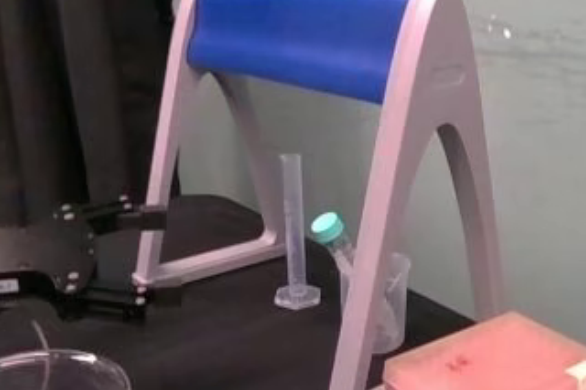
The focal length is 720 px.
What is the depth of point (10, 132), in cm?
112.7
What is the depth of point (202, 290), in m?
0.67
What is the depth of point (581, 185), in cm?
79.6
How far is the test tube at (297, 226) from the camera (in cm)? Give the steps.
Real size ≈ 13.8 cm
Endpoints: (297, 154), (297, 310)
Size in the image = 310 − 154 = 156 px
Depth = focal length × real size / size in the image = 720 × 13.8 / 156 = 63.7 cm
